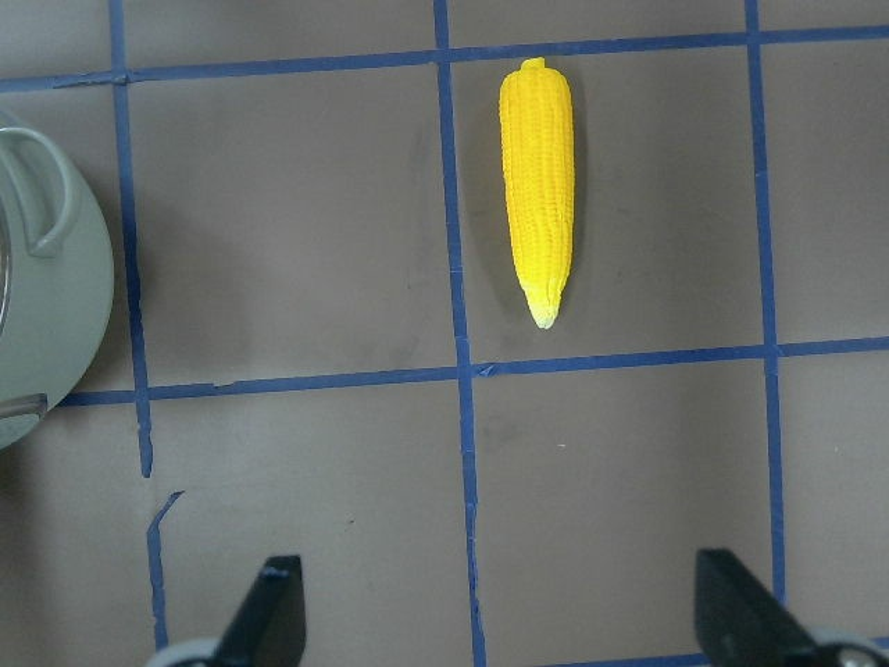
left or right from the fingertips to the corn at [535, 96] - right
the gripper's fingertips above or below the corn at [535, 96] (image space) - below
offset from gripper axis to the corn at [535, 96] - 4.6 centimetres to the right / 19.1 centimetres up
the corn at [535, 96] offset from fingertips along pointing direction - 30.3 centimetres
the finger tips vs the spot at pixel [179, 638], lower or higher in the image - higher
